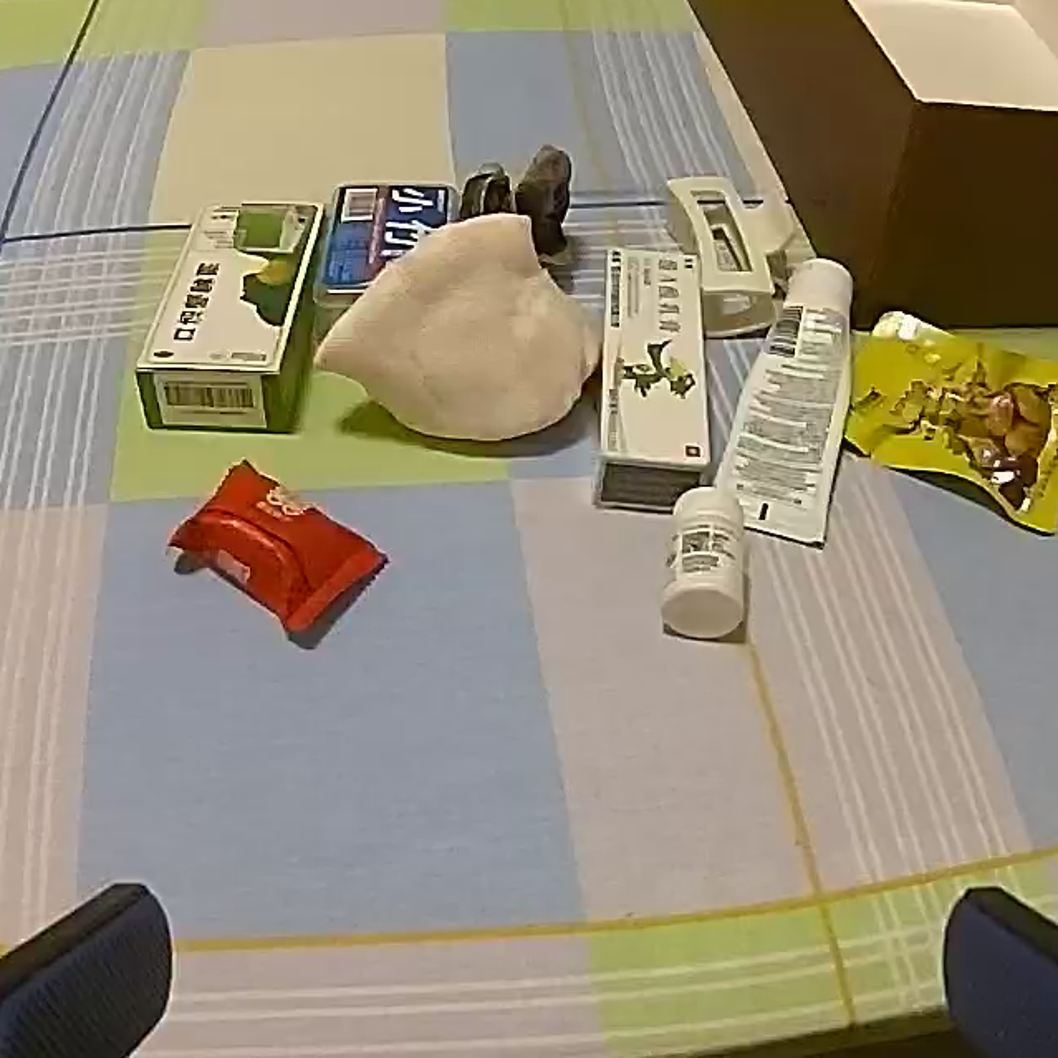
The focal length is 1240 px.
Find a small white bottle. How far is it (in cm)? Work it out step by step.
Pixel: (704, 563)
Opposite edges: (704, 487), (704, 641)
Size in the image = 641 − 487 = 154 px
Real size ≈ 5.4 cm
Distance = focal length × real size / size in the image = 1240 × 5.4 / 154 = 43.5 cm
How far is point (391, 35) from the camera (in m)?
0.64
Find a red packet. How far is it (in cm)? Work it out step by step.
Pixel: (278, 547)
Opposite edges: (245, 593), (309, 507)
Size in the image = √((309 − 245)² + (593 − 507)²) = 107 px
Real size ≈ 3.6 cm
Distance = focal length × real size / size in the image = 1240 × 3.6 / 107 = 41.7 cm
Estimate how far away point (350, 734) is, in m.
0.38
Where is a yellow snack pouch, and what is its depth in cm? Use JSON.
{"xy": [974, 414], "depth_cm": 47.2}
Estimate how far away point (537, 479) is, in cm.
45.1
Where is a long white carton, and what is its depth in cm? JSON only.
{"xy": [654, 378], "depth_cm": 45.3}
